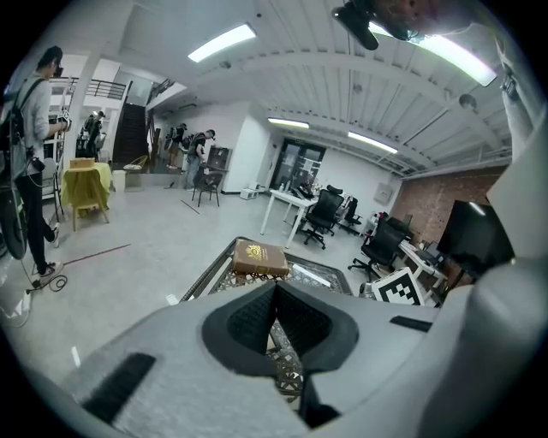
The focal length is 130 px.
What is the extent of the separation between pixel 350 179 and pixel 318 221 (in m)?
3.156

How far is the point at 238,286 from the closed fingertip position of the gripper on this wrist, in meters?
0.364

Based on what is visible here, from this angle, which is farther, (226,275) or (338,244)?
(338,244)

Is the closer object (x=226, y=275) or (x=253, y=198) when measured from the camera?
(x=226, y=275)

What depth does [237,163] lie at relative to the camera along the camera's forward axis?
350.4cm

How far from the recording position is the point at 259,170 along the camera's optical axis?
4.552 meters

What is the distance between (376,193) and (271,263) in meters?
5.174

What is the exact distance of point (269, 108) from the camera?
313.7 centimetres

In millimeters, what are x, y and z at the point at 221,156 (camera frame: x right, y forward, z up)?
(-1509, 3371, 1769)

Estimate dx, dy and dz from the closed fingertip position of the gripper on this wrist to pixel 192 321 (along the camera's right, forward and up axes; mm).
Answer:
(-58, -51, -10)

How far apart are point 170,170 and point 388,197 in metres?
7.245

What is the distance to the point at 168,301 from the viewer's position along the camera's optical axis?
2.314 feet

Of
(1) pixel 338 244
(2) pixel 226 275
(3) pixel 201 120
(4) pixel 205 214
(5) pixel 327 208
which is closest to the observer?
(2) pixel 226 275

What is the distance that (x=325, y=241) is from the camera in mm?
2795

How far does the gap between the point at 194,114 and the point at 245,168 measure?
10.042ft

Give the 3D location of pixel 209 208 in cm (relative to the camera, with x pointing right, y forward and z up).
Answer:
(-129.1, 242.9, 19.9)

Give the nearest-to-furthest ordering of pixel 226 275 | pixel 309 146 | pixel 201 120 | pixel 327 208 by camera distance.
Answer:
pixel 226 275 → pixel 327 208 → pixel 201 120 → pixel 309 146

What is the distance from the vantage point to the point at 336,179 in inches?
175.18

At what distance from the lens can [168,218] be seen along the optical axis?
1.620m

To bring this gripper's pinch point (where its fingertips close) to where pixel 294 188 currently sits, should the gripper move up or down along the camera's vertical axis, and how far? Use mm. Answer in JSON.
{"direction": "up", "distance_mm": 572}

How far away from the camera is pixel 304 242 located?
2409mm

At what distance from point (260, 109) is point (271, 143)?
4.520 ft

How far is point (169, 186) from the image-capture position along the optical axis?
2834 millimetres

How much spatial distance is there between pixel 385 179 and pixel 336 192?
3131 mm

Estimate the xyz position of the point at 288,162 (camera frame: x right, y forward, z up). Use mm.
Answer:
(619, 5014, 2300)

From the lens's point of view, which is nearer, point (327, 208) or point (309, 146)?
point (327, 208)

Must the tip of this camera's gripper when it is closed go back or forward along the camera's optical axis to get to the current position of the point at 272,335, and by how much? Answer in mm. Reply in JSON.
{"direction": "forward", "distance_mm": 166}
